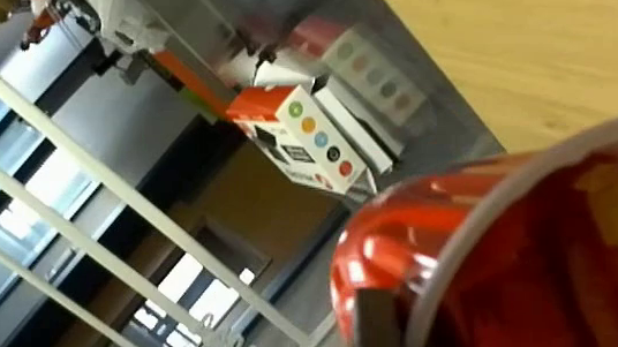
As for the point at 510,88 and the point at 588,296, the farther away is the point at 510,88.
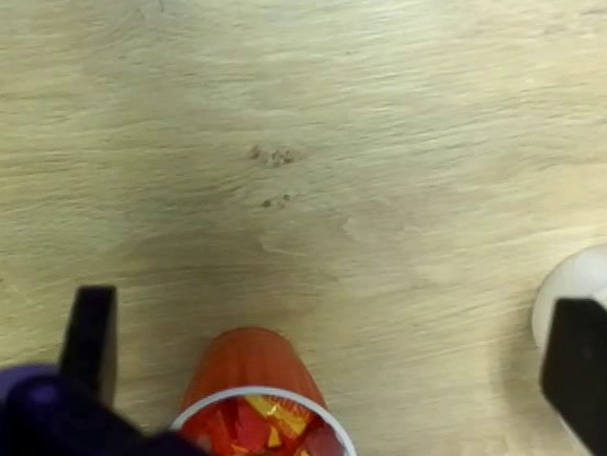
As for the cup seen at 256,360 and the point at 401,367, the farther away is the point at 401,367.
